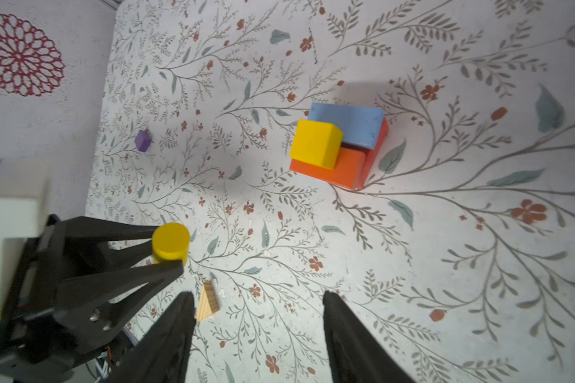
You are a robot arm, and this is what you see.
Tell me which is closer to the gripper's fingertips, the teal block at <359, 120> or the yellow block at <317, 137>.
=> yellow block
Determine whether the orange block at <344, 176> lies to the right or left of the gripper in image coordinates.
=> right
